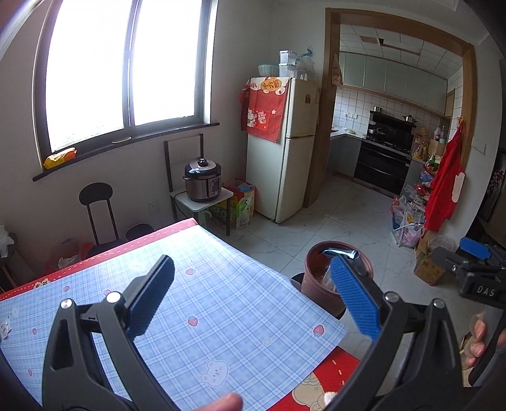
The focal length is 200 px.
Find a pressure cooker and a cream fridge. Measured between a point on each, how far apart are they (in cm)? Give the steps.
Pressure cooker: pixel (202, 179), depth ≈ 132.0 cm
Cream fridge: pixel (285, 149), depth ≈ 158.6 cm
Difference in the image plane ≈ 68.3 cm
Depth difference = 158.6 − 132.0 = 26.6 cm
Distance = √(difference in the image plane² + depth difference²) = √(68.3² + 26.6²) = 73.3 cm
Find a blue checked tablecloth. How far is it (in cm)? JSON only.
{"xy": [206, 303], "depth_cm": 43.7}
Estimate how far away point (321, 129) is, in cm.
184.2
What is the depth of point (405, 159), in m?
2.353
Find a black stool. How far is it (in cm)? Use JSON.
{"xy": [95, 196], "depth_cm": 90.0}
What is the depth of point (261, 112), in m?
1.600
